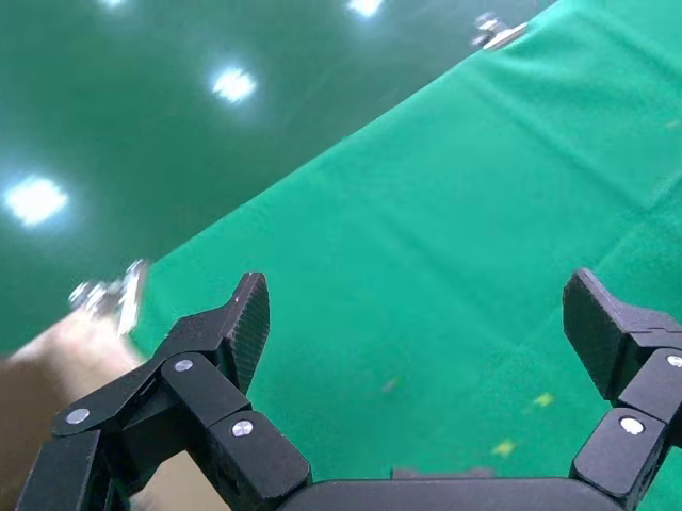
Which sits in front relative to the camera, pixel (650, 137) or pixel (313, 254)?
pixel (313, 254)
Compute the norm of the vector from pixel (628, 135) to pixel (313, 254). In m, please. A rough figure will do. Digits only.
0.47
Can you tell me which is farther away, pixel (491, 89) or pixel (276, 221)?
pixel (491, 89)
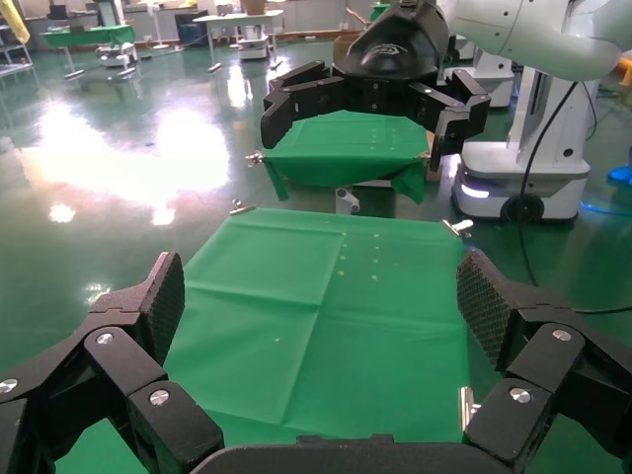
Which sits in front relative to the camera, pixel (424, 401) or pixel (353, 123)?
pixel (424, 401)
Compute the norm of the vector from pixel (152, 121) to pixel (193, 237). In m, please. A rough figure will do. Digits only.
2.30
Can you tell me which is farther away, pixel (152, 121) or pixel (117, 232)?
pixel (152, 121)
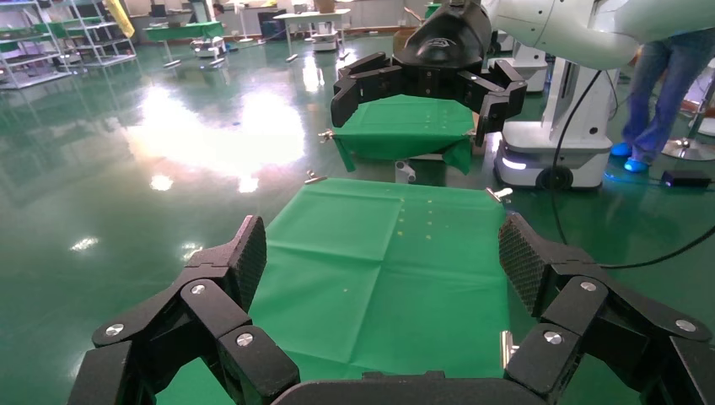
Which sits in front relative to the camera, pixel (300, 143) or pixel (199, 233)?
pixel (199, 233)
Compute the norm of the vector from pixel (70, 255) to pixel (444, 221). In m, please. A rough figure will do. Digits only.
2.16
Can you tell me which is farther away, pixel (299, 208) or pixel (70, 255)?
pixel (70, 255)
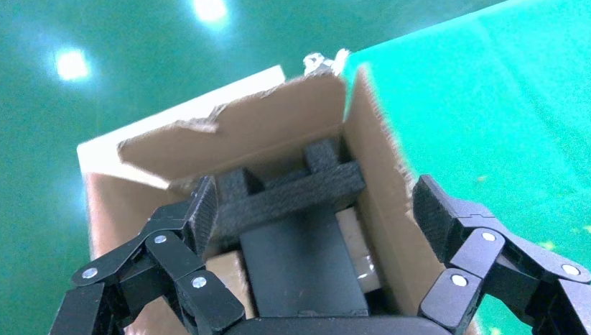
Which sits in front relative to the camera, pixel (498, 141) or pixel (94, 138)?
pixel (498, 141)
Compute the norm of the vector from pixel (533, 193) to pixel (498, 141). In m, please. A rough figure will do. Digits only.
0.10
Can you tell me which is farther away, pixel (103, 19) or pixel (540, 207)?
pixel (103, 19)
